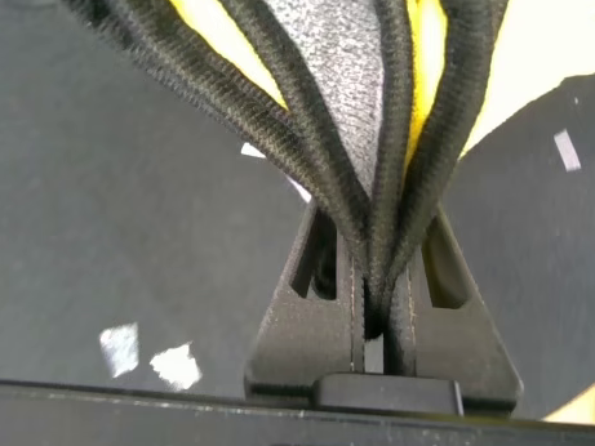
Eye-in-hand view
Prompt: Work out how far point x=383, y=271 is from point x=21, y=77. Report lengths in mm. Leave out the unit.
Response: 262

Prompt: Not the pixel distance, the real one: how far is point x=412, y=120 from point x=275, y=12 (mm)? Leave out the unit.
Response: 37

Prompt: the camera and point x=146, y=103 less than 100 mm apart? True or false?
Response: false

Prompt: I'd like the distance from the camera to point x=172, y=26. Report lengths in mm. Leave out the unit.
Response: 90

Prompt: Need to know the nearer one: point x=275, y=12 or point x=89, y=143.
Response: point x=275, y=12

Prompt: Depth ordering question: point x=21, y=77 in front of point x=383, y=271 relative to the camera? True or false?
Response: false

